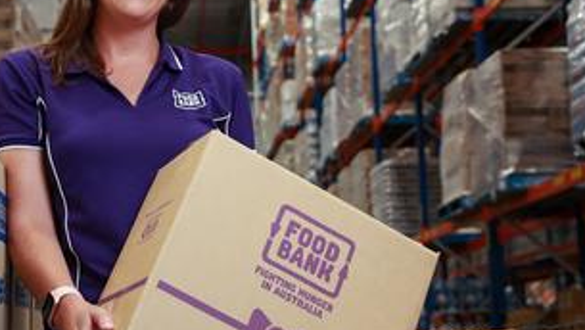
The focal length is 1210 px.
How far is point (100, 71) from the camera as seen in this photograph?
2.03m

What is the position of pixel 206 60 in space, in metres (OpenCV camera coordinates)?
(-0.16, -0.19, 2.20)

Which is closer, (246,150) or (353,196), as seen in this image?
(246,150)

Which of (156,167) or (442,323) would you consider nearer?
(156,167)

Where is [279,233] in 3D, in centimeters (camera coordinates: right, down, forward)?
(-2, 10, 176)

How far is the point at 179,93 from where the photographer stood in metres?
2.09

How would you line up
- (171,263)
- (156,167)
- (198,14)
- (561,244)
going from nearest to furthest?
1. (171,263)
2. (156,167)
3. (561,244)
4. (198,14)

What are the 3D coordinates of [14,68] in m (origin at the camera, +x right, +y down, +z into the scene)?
(-0.47, -0.16, 2.00)

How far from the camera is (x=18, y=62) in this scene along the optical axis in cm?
201

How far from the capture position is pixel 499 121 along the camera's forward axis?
725 centimetres

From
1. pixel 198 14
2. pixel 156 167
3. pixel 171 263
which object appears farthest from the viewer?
pixel 198 14

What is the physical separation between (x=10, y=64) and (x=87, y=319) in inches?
20.9

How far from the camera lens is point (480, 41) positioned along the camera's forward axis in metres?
8.40

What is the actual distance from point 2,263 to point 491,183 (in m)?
5.84

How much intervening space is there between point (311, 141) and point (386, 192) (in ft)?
16.6

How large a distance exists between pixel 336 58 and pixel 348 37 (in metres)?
1.03

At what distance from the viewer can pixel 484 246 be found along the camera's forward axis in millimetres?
11463

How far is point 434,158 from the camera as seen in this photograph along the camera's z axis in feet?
38.1

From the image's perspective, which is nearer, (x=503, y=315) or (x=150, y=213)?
(x=150, y=213)

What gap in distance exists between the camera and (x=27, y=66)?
79.3 inches

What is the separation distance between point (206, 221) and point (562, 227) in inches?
415

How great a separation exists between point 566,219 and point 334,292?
8473mm

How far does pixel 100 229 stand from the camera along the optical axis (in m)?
1.96
